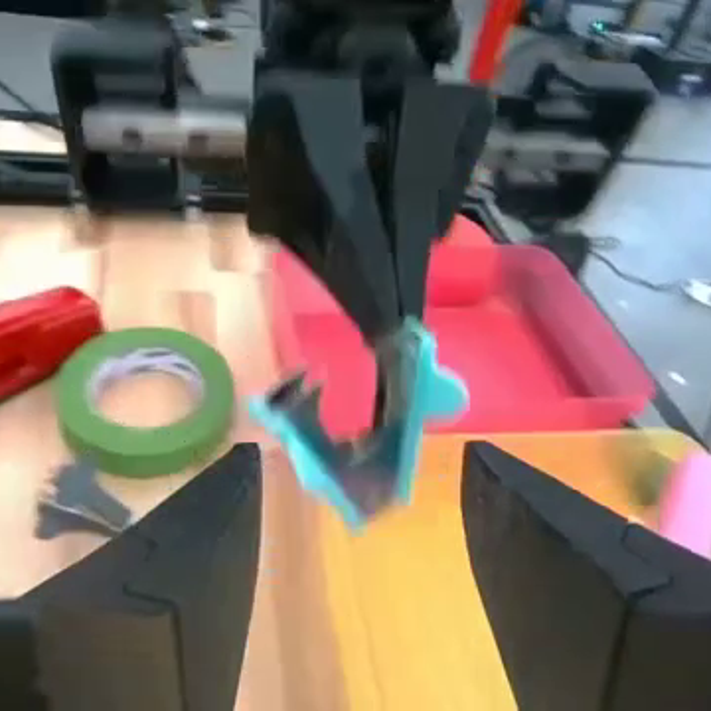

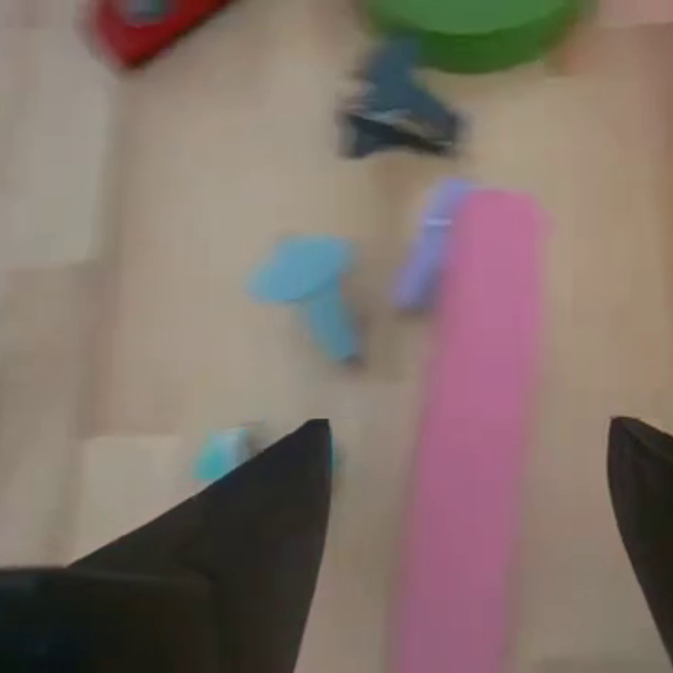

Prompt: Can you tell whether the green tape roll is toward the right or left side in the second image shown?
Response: right

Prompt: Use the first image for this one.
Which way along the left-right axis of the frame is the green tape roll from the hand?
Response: left

